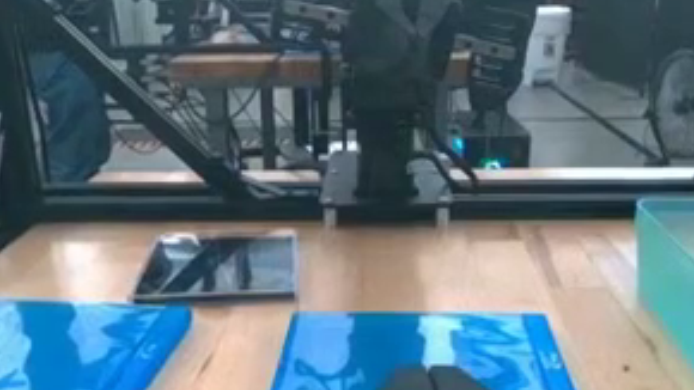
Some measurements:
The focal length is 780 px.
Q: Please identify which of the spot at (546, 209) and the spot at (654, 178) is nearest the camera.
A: spot at (546, 209)
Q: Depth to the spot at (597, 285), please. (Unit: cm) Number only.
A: 59.1
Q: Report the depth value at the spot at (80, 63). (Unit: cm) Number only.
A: 72.8
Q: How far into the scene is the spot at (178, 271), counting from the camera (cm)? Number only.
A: 62.7
